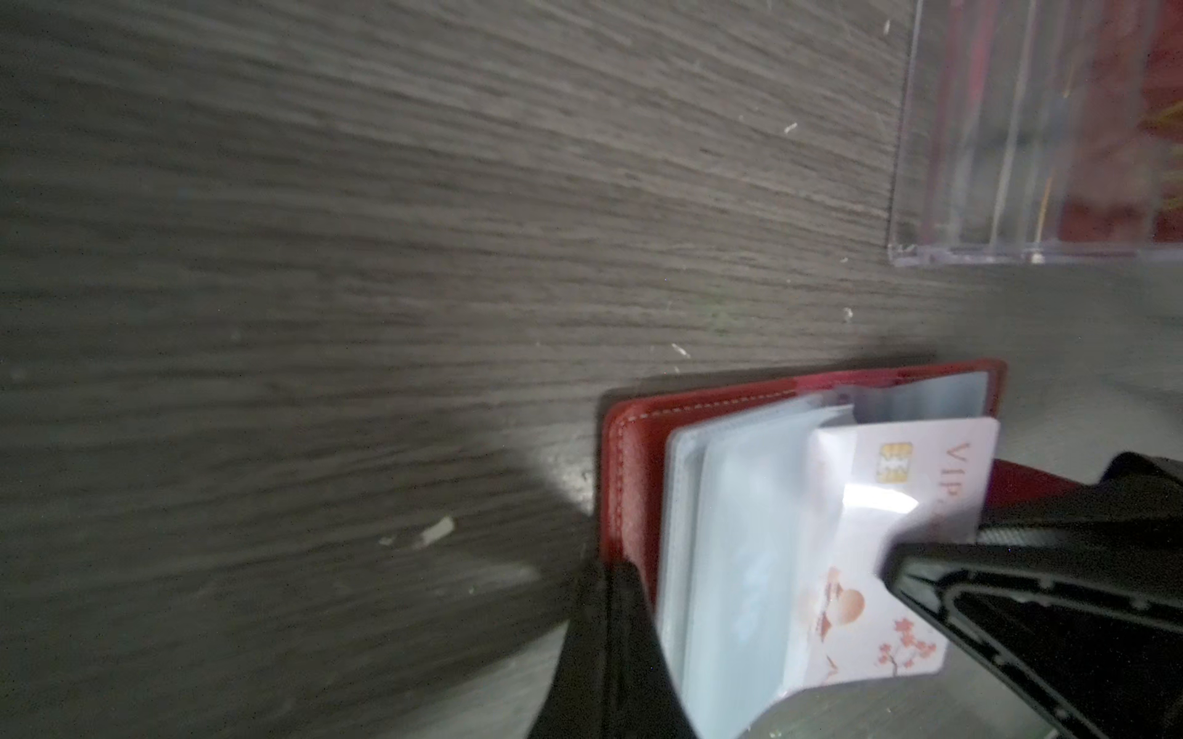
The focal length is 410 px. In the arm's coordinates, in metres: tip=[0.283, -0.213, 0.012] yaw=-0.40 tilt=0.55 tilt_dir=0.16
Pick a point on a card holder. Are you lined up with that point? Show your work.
Card holder: at (630, 487)
Spot straight below the gripper: (591, 585)
Offset right in the image ≈ 0.009 m
Offset up in the image ≈ 0.023 m
Image right, in the arm's axes = (cos(yaw), sin(yaw)) = (cos(-0.40), sin(-0.40)) = (0.921, -0.389)
Image up, in the arm's axes = (-sin(yaw), cos(yaw)) = (0.389, 0.921)
Move = offset right × image right + offset up × image up = 0.009 × (0.921, -0.389) + 0.023 × (0.389, 0.921) = (0.017, 0.018) m
New position = tip + move = (0.283, -0.213) + (0.017, 0.018) = (0.300, -0.195) m
Length of the move = √(0.017² + 0.018²) = 0.025 m
Lined up (within 0.02 m)? 0.025 ≥ 0.02, so no
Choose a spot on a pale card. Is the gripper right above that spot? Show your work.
Pale card: at (845, 608)
Spot straight below the gripper: (591, 585)
Offset right in the image ≈ 0.075 m
Offset up in the image ≈ -0.024 m
Image right, in the arm's axes = (cos(yaw), sin(yaw)) = (cos(-0.40), sin(-0.40)) = (0.921, -0.389)
Image up, in the arm's axes = (-sin(yaw), cos(yaw)) = (0.389, 0.921)
Move = offset right × image right + offset up × image up = 0.075 × (0.921, -0.389) + (-0.024) × (0.389, 0.921) = (0.060, -0.051) m
New position = tip + move = (0.283, -0.213) + (0.060, -0.051) = (0.343, -0.264) m
Length of the move = √(0.060² + (-0.051)²) = 0.079 m
Lined up (within 0.02 m)? 0.079 ≥ 0.02, so no
